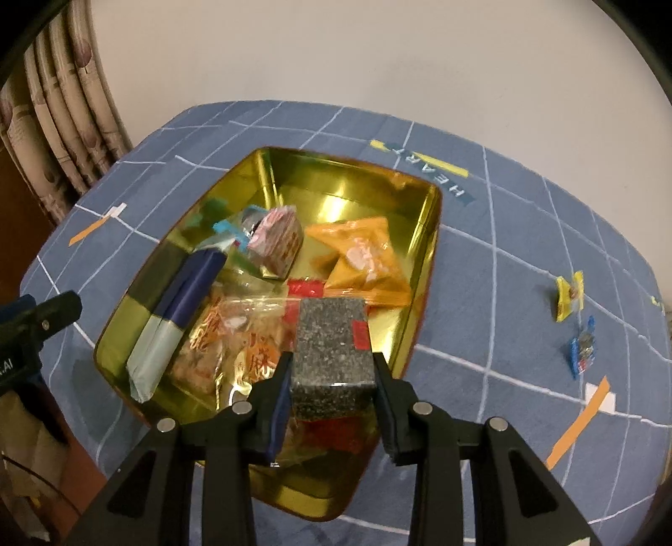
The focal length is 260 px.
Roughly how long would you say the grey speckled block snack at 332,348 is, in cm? It measures roughly 5.6 cm.
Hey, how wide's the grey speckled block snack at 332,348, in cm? About 3.3 cm.
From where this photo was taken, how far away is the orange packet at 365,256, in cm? It's roughly 16.3 cm from the lens.
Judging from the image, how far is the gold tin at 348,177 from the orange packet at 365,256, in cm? Roughly 9.3 cm.
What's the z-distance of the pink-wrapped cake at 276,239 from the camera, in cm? That's 17.5 cm.
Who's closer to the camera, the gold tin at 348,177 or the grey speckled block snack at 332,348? Looks like the grey speckled block snack.
